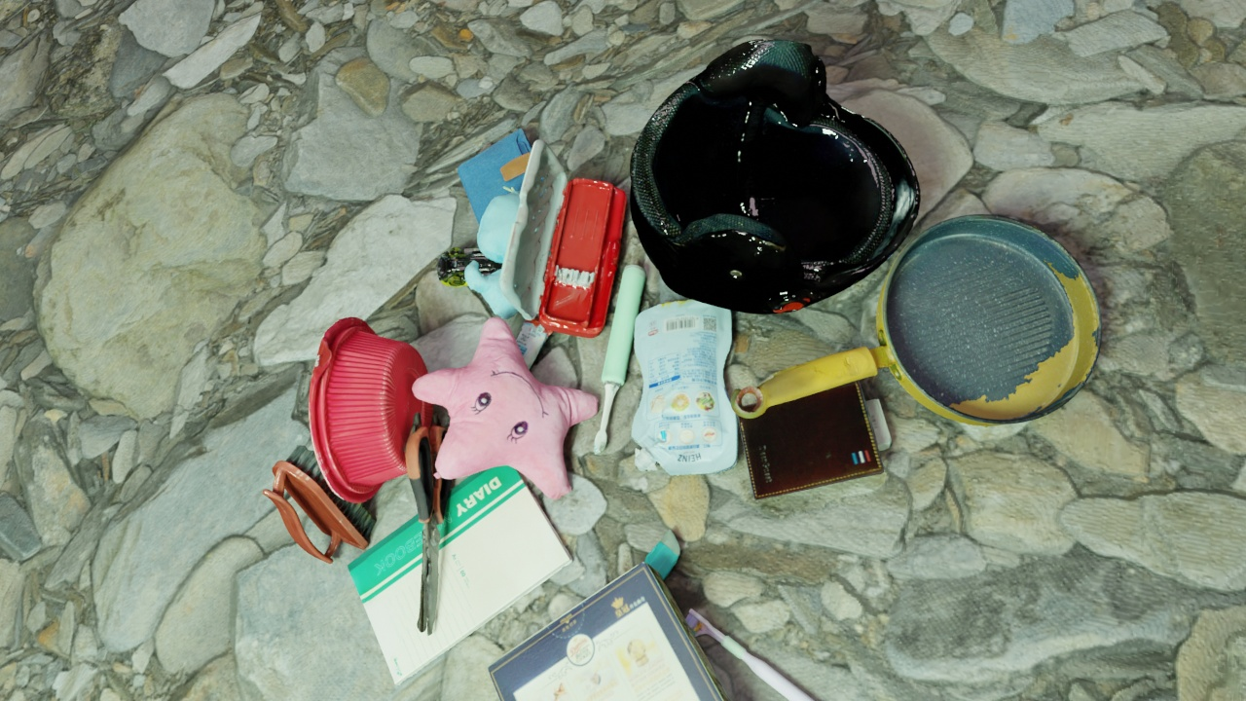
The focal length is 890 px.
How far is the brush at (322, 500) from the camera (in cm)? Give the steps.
Opposite edges: (276, 462), (362, 549)
Actual size parallel to the image plane ≈ 12.5 cm
Apparent size = sqrt((362 - 276)^2 + (549 - 462)^2) = 122 px
Distance from the camera = focal length * actual size / apparent size = 890 * 12.5 / 122 = 91.2 cm
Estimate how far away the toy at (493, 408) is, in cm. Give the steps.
Opposite edges: (416, 398), (597, 398)
Actual size parallel to the image plane ≈ 18.7 cm
Apparent size = 597 - 416 = 181 px
Distance from the camera = focal length * actual size / apparent size = 890 * 18.7 / 181 = 92.0 cm
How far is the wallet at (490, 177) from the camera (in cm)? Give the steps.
Opposite edges: (463, 187), (532, 143)
Actual size parallel to the image plane ≈ 10.3 cm
Apparent size = sqrt((532 - 463)^2 + (187 - 143)^2) = 82 px
Distance from the camera = focal length * actual size / apparent size = 890 * 10.3 / 82 = 111.8 cm
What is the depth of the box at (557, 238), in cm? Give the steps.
Opposite edges: (537, 140), (594, 336)
Actual size parallel to the image plane ≈ 23.0 cm
Apparent size = sqrt((594 - 537)^2 + (336 - 140)^2) = 204 px
Distance from the camera = focal length * actual size / apparent size = 890 * 23.0 / 204 = 100.3 cm
